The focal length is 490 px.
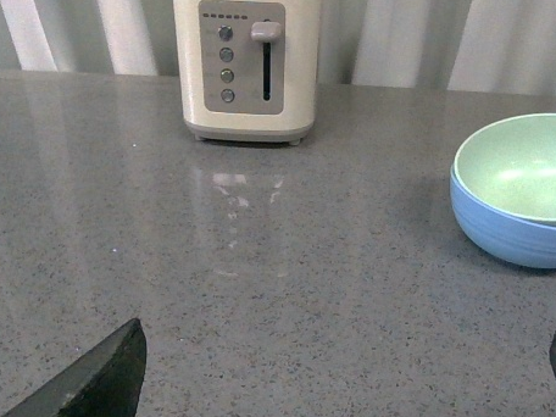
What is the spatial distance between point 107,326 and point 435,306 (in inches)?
8.59

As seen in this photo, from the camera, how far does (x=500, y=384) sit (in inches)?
10.63

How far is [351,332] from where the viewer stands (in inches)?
12.09

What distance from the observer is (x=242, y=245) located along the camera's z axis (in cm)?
39.1

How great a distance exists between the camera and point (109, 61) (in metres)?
0.818

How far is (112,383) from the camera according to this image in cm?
8.3

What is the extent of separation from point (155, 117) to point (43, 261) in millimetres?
318

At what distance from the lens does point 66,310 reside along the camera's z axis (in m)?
0.323

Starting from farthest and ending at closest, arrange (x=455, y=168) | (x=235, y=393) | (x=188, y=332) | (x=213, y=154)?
1. (x=213, y=154)
2. (x=455, y=168)
3. (x=188, y=332)
4. (x=235, y=393)

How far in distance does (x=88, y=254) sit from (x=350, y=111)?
430 millimetres

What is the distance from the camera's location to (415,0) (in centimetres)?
72.3

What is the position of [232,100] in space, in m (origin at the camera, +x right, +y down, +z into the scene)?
(-0.048, -0.114, 0.527)

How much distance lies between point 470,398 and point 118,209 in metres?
0.323

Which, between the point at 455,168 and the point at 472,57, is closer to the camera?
the point at 455,168

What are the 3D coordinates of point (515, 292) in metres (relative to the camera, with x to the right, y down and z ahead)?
(0.172, 0.060, 0.342)

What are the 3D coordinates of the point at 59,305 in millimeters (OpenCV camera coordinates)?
(-146, 65, 327)

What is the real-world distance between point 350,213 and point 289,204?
5.7 cm

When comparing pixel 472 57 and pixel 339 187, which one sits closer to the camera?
pixel 339 187

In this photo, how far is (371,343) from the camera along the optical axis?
29.8 centimetres

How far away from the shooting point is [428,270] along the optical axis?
36.4 centimetres

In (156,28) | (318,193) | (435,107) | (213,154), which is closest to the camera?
(318,193)

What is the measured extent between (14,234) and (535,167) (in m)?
0.442

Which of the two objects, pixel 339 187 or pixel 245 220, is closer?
pixel 245 220
